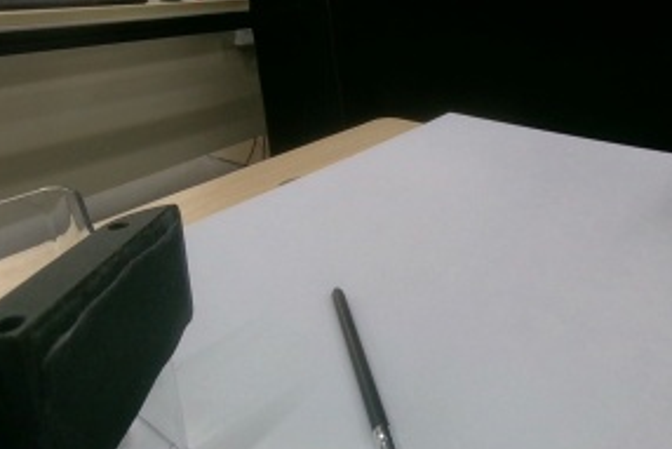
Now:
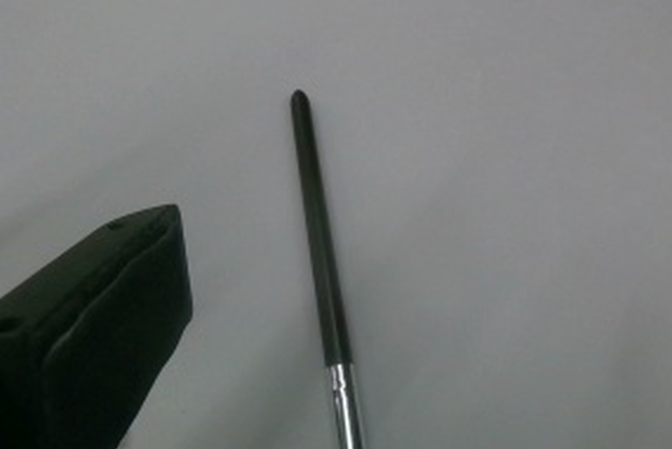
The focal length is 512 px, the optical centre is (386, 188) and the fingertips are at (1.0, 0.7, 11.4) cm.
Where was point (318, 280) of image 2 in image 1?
[360, 385]
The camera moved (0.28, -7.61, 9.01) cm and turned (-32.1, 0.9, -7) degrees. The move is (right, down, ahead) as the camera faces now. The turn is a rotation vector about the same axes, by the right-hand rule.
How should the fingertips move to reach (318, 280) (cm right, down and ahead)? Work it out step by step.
Same point in image 1: (360, 385)
Lens distortion: small
Without the rotation = (360, 385) rotated by (32.1, -0.9, 7) degrees = (348, 84)
Shift in y = 84 - 280 = -196 px
Pixels from centre = 84 - 188 = -104 px
Depth = (focal length * move down - pixels from centre * move ahead) / shift = (512 * (-7.61) - (-104) * 9.01) / (-196) = (-3896.32 - (-937.04)) / (-196) = -2959.28 / (-196) = 15.1 cm
Right of the camera = (x - centre x) * depth / focal length = (318 - 386) * 15.1 / 512 = -2.0 cm
Down from the camera = (y - centre y) * depth / focal length = (280 - 188) * 15.1 / 512 = 2.7 cm
Offset = (right, down, depth) - fingertips = (-2.0, 2.7, 15.1) - (1.0, 0.7, 11.4) = (-3.0, 2.0, 3.7) cm
If I closed now, would that point be between the fingertips? no
